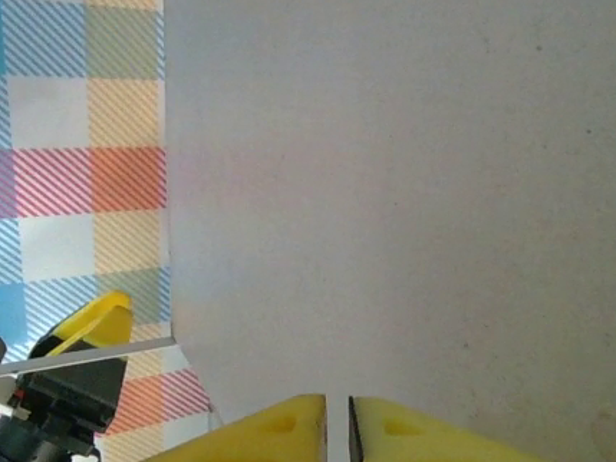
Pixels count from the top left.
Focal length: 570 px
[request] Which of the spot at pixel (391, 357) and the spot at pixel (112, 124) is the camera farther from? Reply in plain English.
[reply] Probably the spot at pixel (112, 124).
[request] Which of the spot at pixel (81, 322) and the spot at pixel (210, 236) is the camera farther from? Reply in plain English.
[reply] Probably the spot at pixel (81, 322).
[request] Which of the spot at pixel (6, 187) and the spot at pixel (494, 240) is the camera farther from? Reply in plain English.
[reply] Probably the spot at pixel (6, 187).
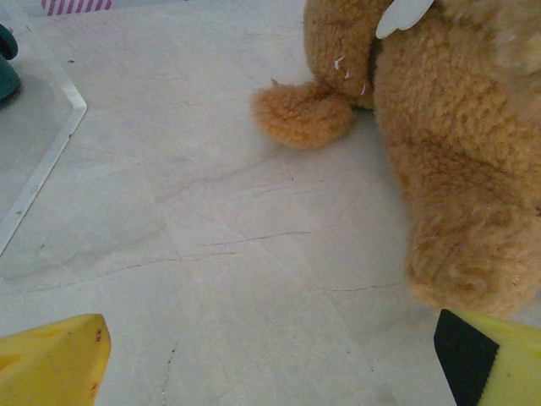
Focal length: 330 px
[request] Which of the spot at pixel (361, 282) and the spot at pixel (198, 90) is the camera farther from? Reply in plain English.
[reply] Probably the spot at pixel (198, 90).
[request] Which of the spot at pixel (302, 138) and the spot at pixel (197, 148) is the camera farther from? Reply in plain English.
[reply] Probably the spot at pixel (197, 148).
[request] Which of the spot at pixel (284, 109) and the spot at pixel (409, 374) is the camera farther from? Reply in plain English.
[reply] Probably the spot at pixel (284, 109).
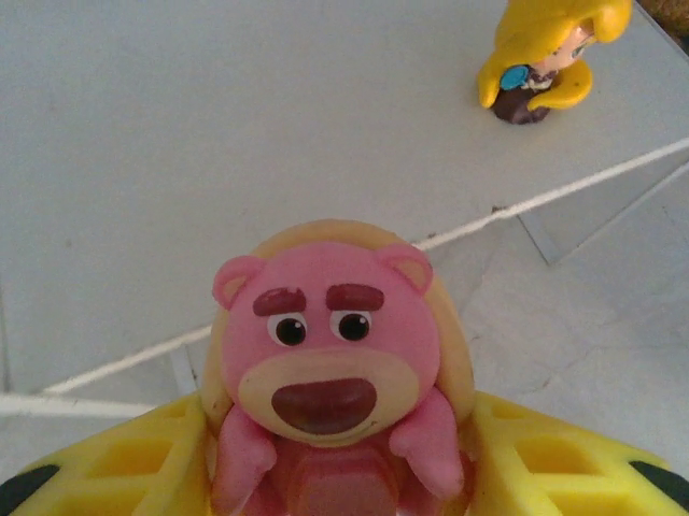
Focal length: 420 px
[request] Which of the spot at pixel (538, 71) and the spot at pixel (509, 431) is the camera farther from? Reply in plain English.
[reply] Probably the spot at pixel (538, 71).
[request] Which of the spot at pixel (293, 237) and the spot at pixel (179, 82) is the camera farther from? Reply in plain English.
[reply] Probably the spot at pixel (179, 82).
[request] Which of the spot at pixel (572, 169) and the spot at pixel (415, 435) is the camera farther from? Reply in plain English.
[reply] Probably the spot at pixel (572, 169).
